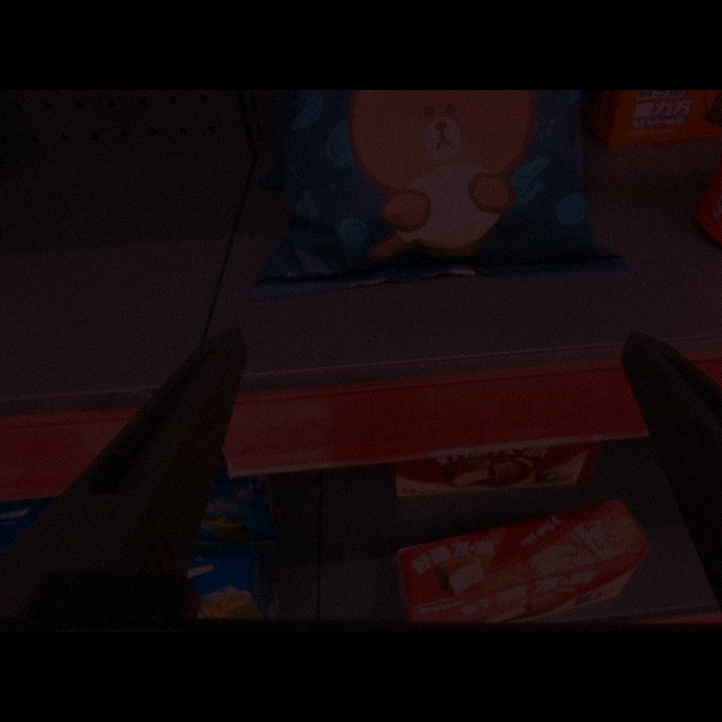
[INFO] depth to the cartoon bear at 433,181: 26.0cm
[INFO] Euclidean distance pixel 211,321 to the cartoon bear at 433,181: 14.1cm
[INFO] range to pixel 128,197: 39.5cm
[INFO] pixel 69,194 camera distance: 40.4cm
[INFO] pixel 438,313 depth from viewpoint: 26.2cm
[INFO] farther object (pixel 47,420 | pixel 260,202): pixel 260,202
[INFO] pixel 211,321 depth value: 27.3cm
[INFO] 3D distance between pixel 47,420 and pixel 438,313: 19.3cm
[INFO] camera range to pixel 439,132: 25.3cm
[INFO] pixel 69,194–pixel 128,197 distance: 4.9cm
